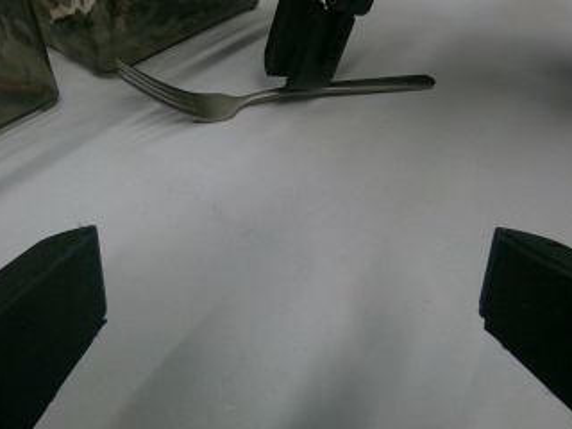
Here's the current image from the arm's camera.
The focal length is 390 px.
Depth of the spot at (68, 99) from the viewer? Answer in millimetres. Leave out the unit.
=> 189
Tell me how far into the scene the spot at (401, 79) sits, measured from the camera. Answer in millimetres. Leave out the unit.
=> 245
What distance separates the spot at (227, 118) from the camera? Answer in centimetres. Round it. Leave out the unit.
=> 20
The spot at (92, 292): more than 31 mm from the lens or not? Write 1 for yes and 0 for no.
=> 1
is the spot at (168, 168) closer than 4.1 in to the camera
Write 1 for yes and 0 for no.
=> 0
